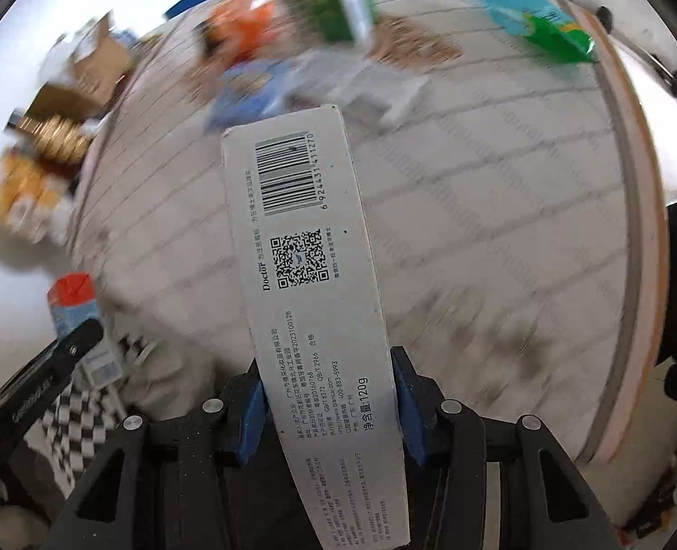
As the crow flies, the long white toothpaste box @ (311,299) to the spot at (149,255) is 311 mm.
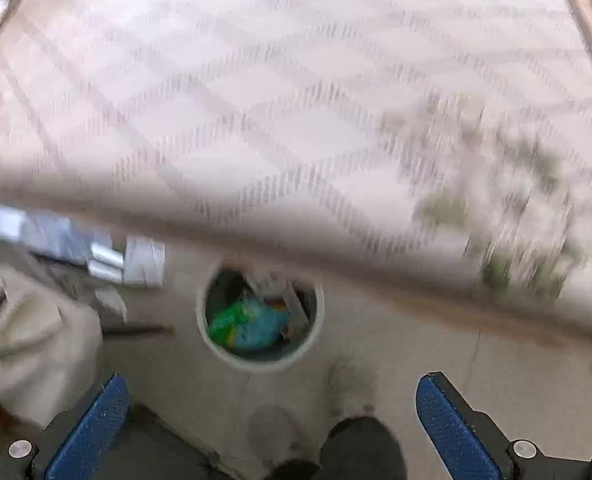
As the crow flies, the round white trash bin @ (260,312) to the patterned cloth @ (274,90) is 582 mm.
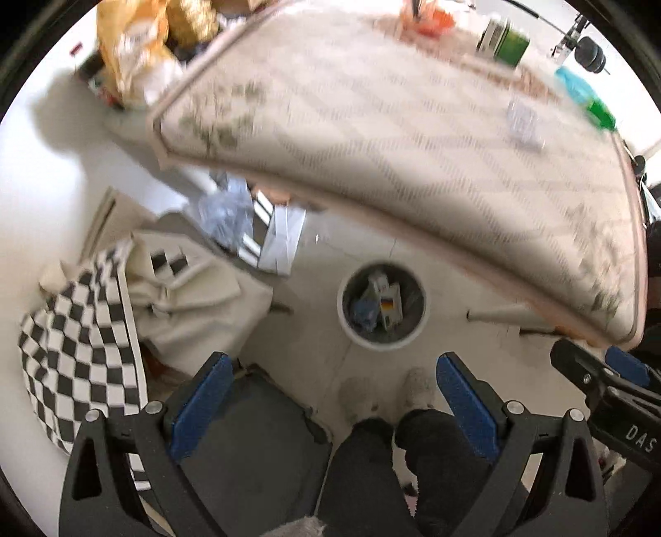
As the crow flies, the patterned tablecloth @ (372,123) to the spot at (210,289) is 402 mm.
